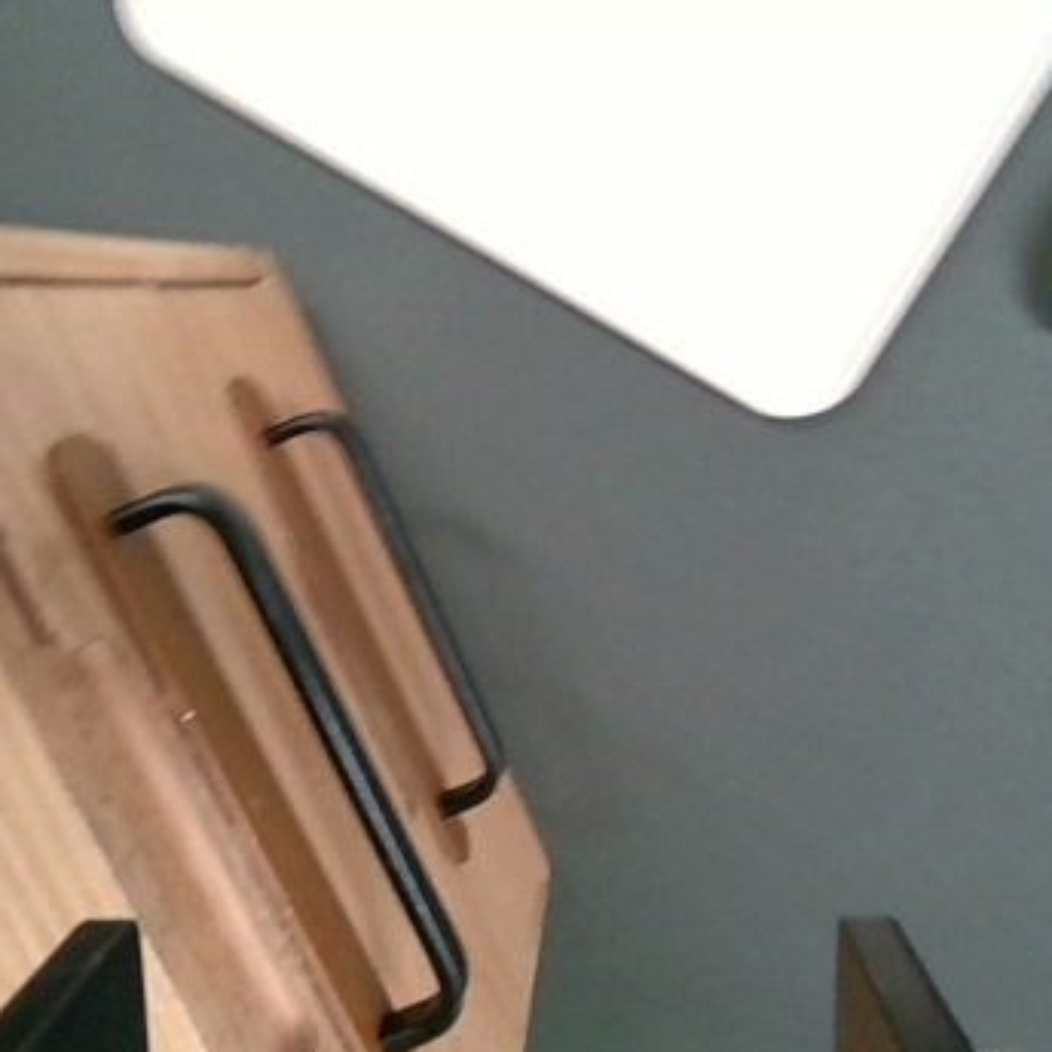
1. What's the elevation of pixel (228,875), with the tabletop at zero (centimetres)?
about 30 cm
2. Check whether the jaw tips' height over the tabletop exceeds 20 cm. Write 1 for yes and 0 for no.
1
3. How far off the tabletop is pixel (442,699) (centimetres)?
about 8 cm
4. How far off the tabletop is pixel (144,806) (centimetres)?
about 31 cm
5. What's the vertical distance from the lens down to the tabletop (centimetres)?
about 56 cm
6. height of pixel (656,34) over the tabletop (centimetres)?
about 0 cm
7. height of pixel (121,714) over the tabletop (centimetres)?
about 31 cm
